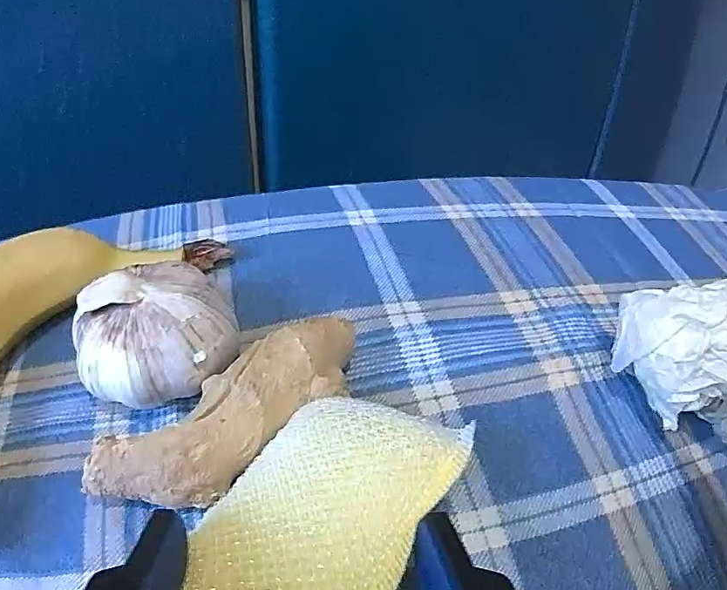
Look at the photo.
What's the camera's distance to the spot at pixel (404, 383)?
about 17.6 cm
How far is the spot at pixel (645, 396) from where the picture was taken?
about 17.8 cm
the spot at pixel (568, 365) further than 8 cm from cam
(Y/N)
Y
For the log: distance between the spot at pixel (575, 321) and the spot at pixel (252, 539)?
about 15.2 cm
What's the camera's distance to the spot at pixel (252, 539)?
about 11.1 cm
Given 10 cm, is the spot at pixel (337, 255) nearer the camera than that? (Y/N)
N
